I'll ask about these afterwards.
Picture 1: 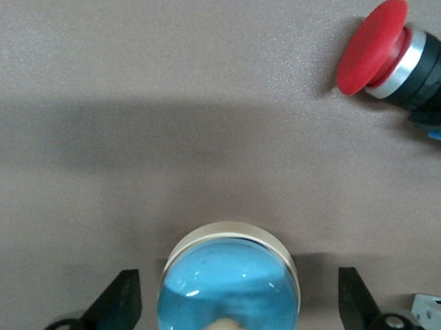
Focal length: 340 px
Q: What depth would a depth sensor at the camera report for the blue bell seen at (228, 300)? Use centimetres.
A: 12.4
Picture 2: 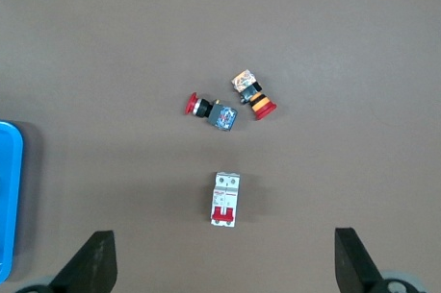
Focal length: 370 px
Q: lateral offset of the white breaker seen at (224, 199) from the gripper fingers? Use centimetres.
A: left: 2.2
